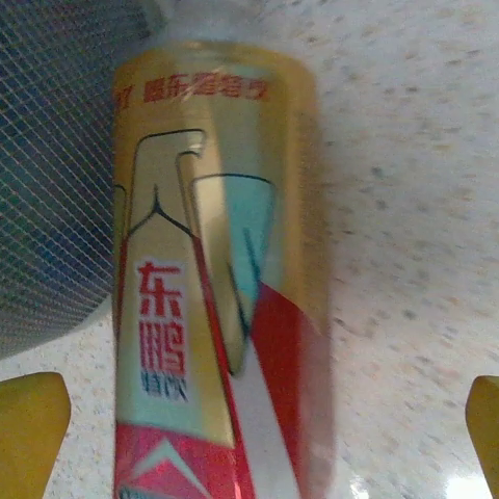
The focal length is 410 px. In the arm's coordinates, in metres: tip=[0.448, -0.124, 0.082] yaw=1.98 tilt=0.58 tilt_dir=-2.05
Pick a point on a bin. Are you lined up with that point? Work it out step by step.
Bin: pixel (11, 187)
Going straight down, the gripper lands at: (283, 380)
Offset right in the image ≈ -0.071 m
Offset up in the image ≈ 0.052 m
Image right, in the arm's axes = (cos(yaw), sin(yaw)) = (cos(1.98), sin(1.98)) = (-0.398, 0.917)
Image up, in the arm's axes = (-sin(yaw), cos(yaw)) = (-0.917, -0.398)
Move = offset right × image right + offset up × image up = -0.071 × (-0.398, 0.917) + 0.052 × (-0.917, -0.398) = (-0.019, -0.086) m
Goal = tip + move = (0.448, -0.124) + (-0.019, -0.086) = (0.429, -0.210) m
Distance to move = √((-0.019)² + (-0.086)²) = 0.088 m
Lined up (within 0.02 m)? 0.088 ≥ 0.02, so no
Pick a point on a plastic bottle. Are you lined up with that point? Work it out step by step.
Plastic bottle: pixel (219, 313)
Going straight down, the gripper lands at: (283, 380)
Offset right in the image ≈ -0.014 m
Offset up in the image ≈ 0.019 m
Image right, in the arm's axes = (cos(yaw), sin(yaw)) = (cos(1.98), sin(1.98)) = (-0.398, 0.917)
Image up, in the arm's axes = (-sin(yaw), cos(yaw)) = (-0.917, -0.398)
Move = offset right × image right + offset up × image up = -0.014 × (-0.398, 0.917) + 0.019 × (-0.917, -0.398) = (-0.012, -0.020) m
Goal = tip + move = (0.448, -0.124) + (-0.012, -0.020) = (0.436, -0.144) m
Distance to move = √((-0.012)² + (-0.020)²) = 0.023 m
Lined up (within 0.02 m)? 0.023 ≥ 0.02, so no
